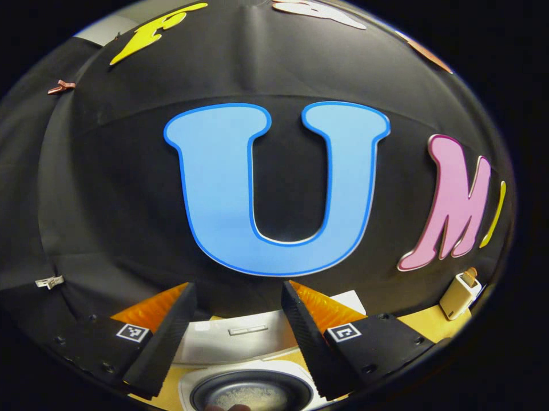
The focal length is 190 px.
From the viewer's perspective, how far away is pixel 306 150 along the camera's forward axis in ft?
0.786

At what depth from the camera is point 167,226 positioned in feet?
0.938

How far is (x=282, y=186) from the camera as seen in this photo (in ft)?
0.842

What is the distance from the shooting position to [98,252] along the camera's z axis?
30.3 cm

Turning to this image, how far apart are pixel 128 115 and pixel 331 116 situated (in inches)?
13.74

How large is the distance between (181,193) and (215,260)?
0.464 feet

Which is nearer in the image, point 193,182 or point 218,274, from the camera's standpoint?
point 193,182

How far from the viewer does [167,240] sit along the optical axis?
29.7 cm

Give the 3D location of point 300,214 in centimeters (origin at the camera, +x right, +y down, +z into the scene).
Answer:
(3.9, 1.5, 26.8)

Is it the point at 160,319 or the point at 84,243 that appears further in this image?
the point at 84,243

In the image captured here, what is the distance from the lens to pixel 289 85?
213mm

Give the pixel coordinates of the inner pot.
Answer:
(251, 393)

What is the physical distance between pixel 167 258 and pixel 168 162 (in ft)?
0.723

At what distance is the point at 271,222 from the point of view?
0.273m

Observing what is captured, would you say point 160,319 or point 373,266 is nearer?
point 160,319

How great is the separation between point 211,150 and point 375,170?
0.242 meters

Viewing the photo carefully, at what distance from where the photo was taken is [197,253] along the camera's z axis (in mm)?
301

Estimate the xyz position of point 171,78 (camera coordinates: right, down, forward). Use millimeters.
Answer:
(-160, -255, 204)
